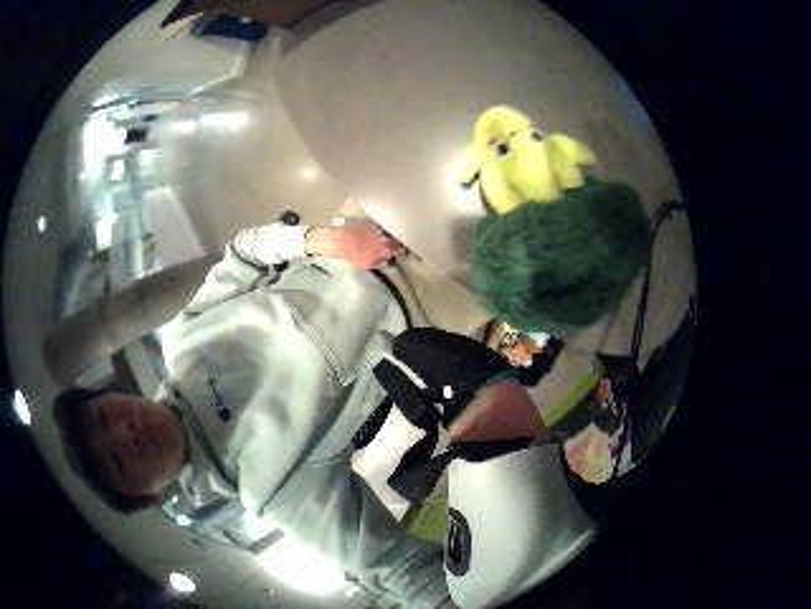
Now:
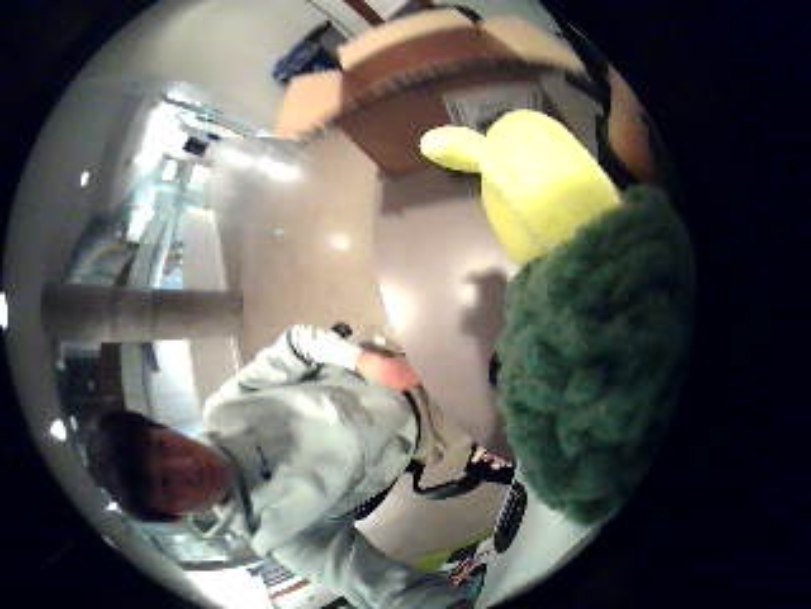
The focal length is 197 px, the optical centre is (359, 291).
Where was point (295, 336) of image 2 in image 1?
[237, 245]
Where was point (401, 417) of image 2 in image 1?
[378, 305]
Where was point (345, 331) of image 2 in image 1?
[295, 220]
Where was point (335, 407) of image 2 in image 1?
[289, 309]
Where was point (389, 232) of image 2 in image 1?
[290, 69]
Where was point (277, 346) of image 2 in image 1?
[225, 260]
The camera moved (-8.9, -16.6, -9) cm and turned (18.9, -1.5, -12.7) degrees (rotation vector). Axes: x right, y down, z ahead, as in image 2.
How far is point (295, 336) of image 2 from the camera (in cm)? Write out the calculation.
Same point in image 1: (237, 245)
Lens distortion: too large to triangulate
Depth by eye ≈ 56.7 cm
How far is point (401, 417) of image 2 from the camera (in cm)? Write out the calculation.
Same point in image 1: (378, 305)
Lens distortion: too large to triangulate
Depth by eye ≈ 49.8 cm
